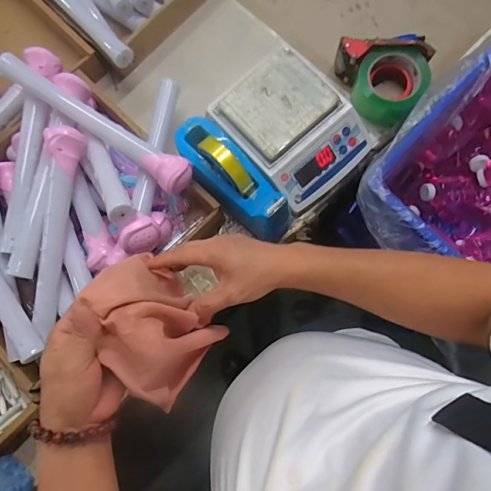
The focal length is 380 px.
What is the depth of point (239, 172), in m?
0.510
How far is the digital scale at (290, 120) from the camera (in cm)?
60.4
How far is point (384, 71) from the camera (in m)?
0.578
